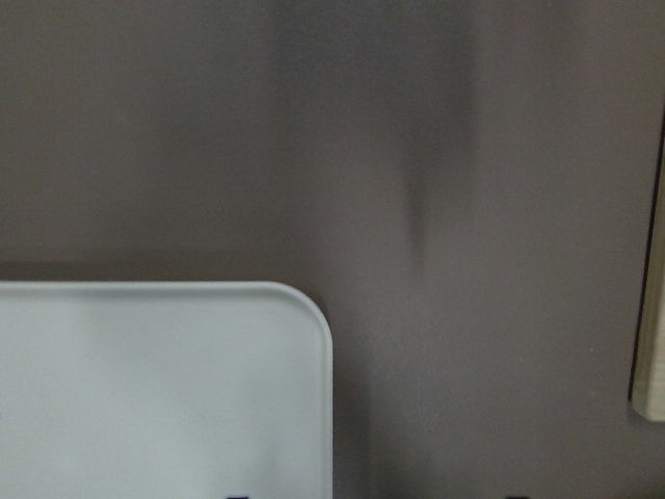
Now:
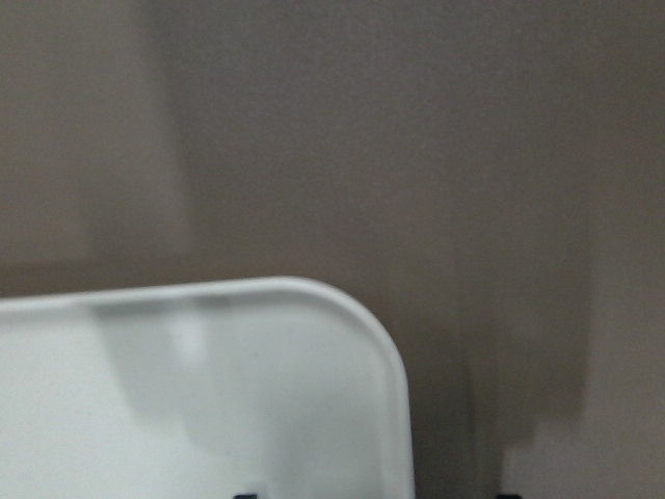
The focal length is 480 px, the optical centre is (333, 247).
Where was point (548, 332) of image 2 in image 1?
[414, 323]
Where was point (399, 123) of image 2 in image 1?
[340, 201]
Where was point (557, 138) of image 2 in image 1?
[423, 218]
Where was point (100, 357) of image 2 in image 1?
[154, 318]
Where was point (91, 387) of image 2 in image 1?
[146, 337]
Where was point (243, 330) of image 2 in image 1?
[243, 308]
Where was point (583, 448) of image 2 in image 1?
[432, 392]
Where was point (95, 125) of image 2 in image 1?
[169, 184]
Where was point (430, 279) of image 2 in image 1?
[352, 288]
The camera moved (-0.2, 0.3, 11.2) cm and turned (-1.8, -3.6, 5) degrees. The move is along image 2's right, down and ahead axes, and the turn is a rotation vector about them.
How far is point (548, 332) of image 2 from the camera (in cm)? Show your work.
In image 1: (414, 323)
Lens distortion: small
Corrected for the turn = (414, 323) rotated by (1.8, 3.6, -5) degrees = (451, 300)
Parallax in x = 451 − 548 = -97 px
Pixels from centre = 451 − 333 = 118 px
Depth = (focal length × move right − pixels from centre × move ahead) ÷ parallax = (480 × (-0.2) − 118 × 11.2) ÷ (-97) = (-96 − 1321.6) ÷ (-97) = -1417.6 ÷ (-97) = 14.6 cm
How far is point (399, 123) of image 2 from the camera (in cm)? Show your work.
In image 1: (340, 201)
Lens distortion: small
Corrected for the turn = (340, 201) rotated by (1.8, 3.6, -5) degrees = (366, 184)
Parallax in y = 184 − 123 = 61 px
Pixels from centre = 184 − 247 = -63 px
Depth = (focal length × move down − pixels from centre × move ahead) ÷ parallax = (480 × 0.3 − (-63) × 11.2) ÷ 61 = (144 − (-705.6)) ÷ 61 = 849.6 ÷ 61 = 13.9 cm
